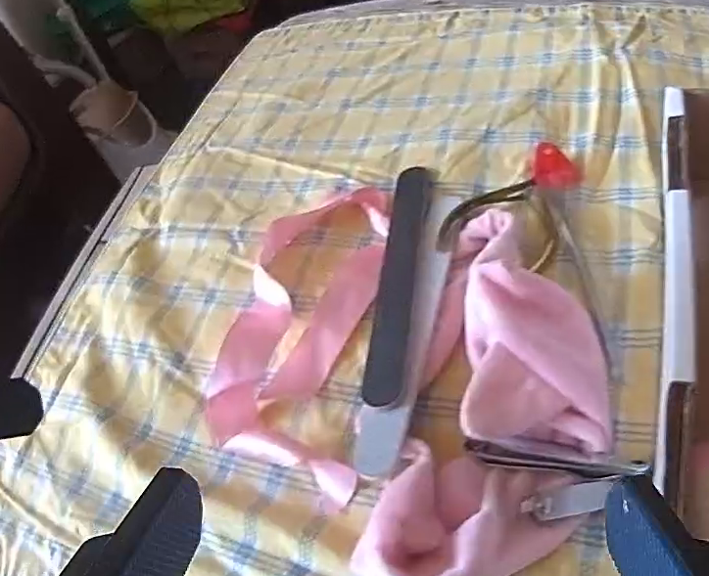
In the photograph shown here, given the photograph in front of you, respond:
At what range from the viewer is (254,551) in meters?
0.249

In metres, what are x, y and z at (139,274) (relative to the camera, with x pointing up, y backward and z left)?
(0.010, -0.389, 0.145)

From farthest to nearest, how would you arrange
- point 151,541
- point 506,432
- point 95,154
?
point 95,154
point 506,432
point 151,541

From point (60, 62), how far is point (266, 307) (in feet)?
3.951

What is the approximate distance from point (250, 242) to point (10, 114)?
2.151 feet

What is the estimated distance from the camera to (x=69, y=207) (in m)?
0.887

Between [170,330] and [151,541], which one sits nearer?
[151,541]

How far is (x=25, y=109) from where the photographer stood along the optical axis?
0.803 m

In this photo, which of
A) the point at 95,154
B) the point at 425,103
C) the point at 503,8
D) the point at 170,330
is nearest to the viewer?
the point at 170,330

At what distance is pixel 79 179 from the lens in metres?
0.907

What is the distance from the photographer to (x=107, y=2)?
54.85 inches

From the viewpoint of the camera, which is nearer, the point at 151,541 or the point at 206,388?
the point at 151,541

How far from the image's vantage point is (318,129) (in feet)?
1.422

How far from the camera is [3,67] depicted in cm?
75.9

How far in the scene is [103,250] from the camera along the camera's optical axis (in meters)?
0.428

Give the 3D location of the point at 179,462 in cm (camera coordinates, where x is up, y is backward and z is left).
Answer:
(-8.8, -29.3, 9.1)

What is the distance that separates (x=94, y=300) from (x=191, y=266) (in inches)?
3.11

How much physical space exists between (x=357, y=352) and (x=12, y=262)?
0.709 metres

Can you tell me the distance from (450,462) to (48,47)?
146.8 cm

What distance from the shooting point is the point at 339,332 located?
30.8 centimetres

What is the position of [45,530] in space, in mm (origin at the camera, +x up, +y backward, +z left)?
(-134, -289, 177)

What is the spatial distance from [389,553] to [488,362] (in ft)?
0.285

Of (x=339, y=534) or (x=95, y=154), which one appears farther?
(x=95, y=154)
